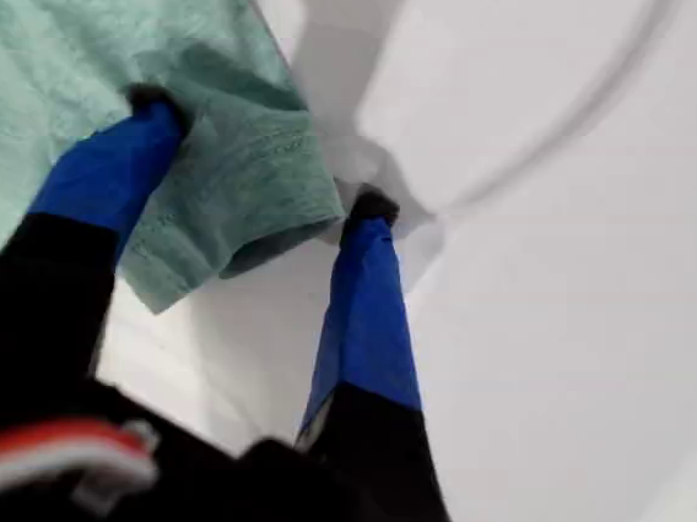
Looking at this photo, what's the depth of the spot at pixel column 588, row 192?

Depth: 6.2 inches.

Looking at this photo, what's the depth of the spot at pixel column 265, row 72?

Depth: 5.9 inches.

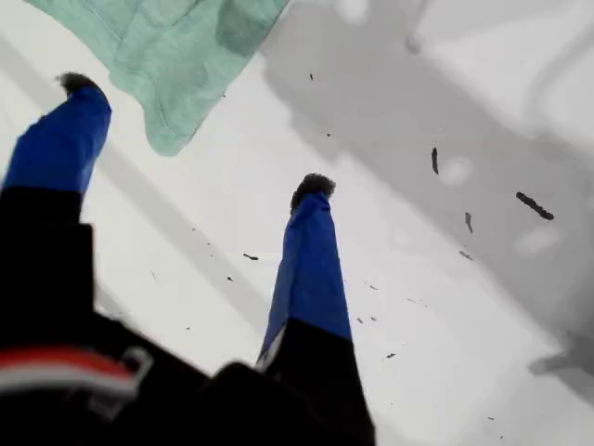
Looking at this photo, what's the depth of the spot at pixel column 394, row 111?

Depth: 7.1 inches.

Looking at this photo, what's the depth of the spot at pixel column 401, row 392?

Depth: 10.2 inches.

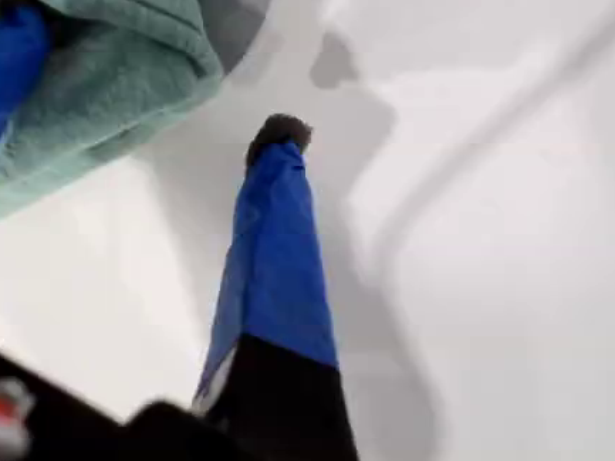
Looking at this photo, what's the depth of the spot at pixel column 504, row 285?

Depth: 7.7 inches.

Looking at this photo, what's the depth of the spot at pixel column 161, row 175?

Depth: 7.9 inches.

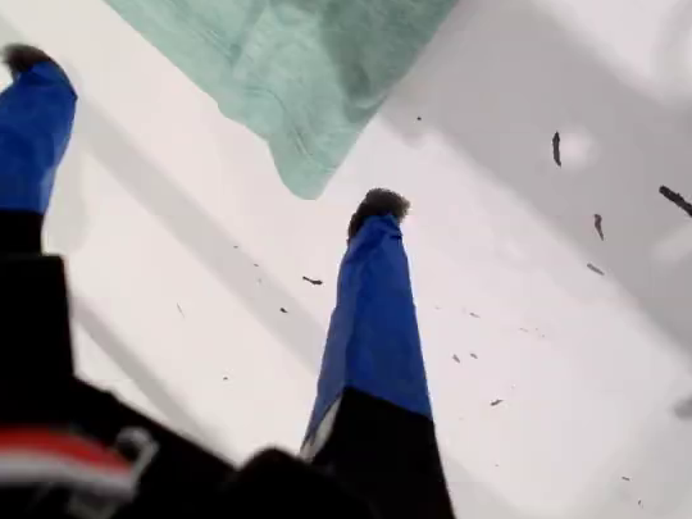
Looking at this photo, what's the depth of the spot at pixel column 440, row 388?

Depth: 10.9 inches.

Looking at this photo, what's the depth of the spot at pixel column 536, row 390?

Depth: 9.9 inches.

